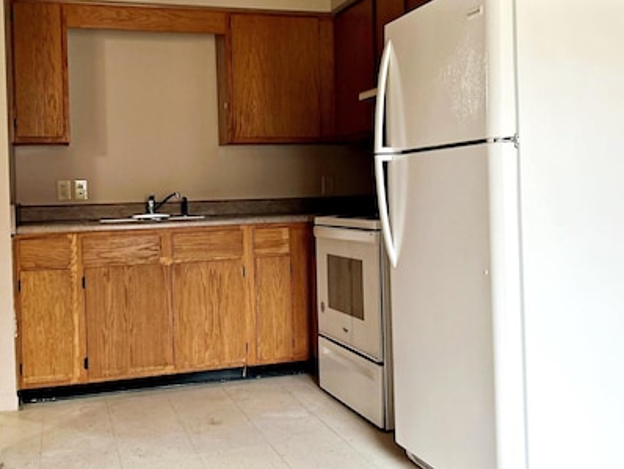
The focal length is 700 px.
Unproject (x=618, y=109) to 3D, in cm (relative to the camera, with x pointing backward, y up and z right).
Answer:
(-213, 38, 92)

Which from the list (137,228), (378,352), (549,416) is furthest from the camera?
(137,228)

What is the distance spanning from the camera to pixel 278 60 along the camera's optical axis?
426cm

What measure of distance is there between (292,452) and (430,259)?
1052 millimetres

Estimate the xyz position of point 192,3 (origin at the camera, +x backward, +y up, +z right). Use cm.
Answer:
(-403, 137, -71)

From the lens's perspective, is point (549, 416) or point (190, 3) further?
point (190, 3)

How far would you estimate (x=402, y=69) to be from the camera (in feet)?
8.18

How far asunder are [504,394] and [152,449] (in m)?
1.54

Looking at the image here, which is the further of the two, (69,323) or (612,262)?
(69,323)

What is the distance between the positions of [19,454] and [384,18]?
274 centimetres

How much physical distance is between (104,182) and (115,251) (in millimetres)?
733

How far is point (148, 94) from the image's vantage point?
4234 mm

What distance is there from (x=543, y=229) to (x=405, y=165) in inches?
23.1

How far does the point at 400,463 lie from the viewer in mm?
2726

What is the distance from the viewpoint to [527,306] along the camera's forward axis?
2048 mm

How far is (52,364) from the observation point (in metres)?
3.51

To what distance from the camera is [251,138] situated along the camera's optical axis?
4.25m

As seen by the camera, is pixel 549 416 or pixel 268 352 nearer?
pixel 549 416

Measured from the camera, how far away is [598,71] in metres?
2.10

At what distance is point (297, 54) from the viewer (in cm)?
430

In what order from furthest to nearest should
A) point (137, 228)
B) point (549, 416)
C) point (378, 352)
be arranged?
point (137, 228) → point (378, 352) → point (549, 416)

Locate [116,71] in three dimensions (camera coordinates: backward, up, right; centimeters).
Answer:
(-415, 99, -119)

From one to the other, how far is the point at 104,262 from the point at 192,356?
27.1 inches
